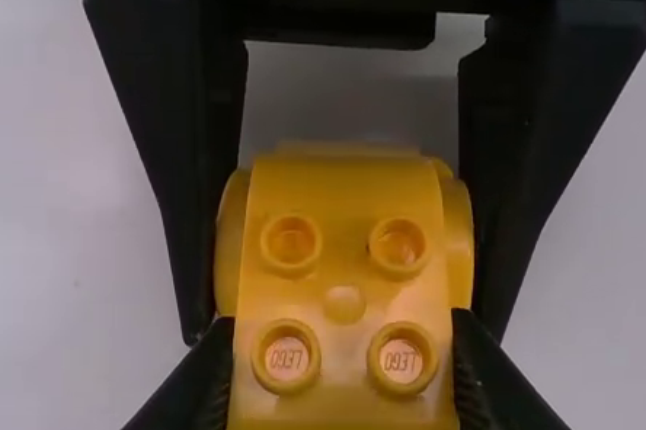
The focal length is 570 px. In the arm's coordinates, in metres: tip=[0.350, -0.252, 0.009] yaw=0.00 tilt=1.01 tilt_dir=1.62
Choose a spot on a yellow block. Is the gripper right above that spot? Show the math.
Yellow block: at (347, 307)
Going straight down, the gripper lands at: (341, 347)
Gap right in the image ≈ 0.002 m
Gap up in the image ≈ 0.004 m
Image right, in the arm's axes = (cos(yaw), sin(yaw)) = (cos(0.00), sin(0.00)) = (1.000, 0.000)
Image up, in the arm's axes = (-sin(yaw), cos(yaw)) = (0.000, 1.000)
Move = gap right * image right + gap up * image up = 0.002 * (1.000, 0.000) + 0.004 * (0.000, 1.000) = (0.002, 0.004) m
Goal = tip + move = (0.350, -0.252) + (0.002, 0.004) = (0.352, -0.248) m
Length of the move = sqrt(0.002^2 + 0.004^2) = 0.004 m
Lined up (within 0.02 m)? 0.004 < 0.02, so yes
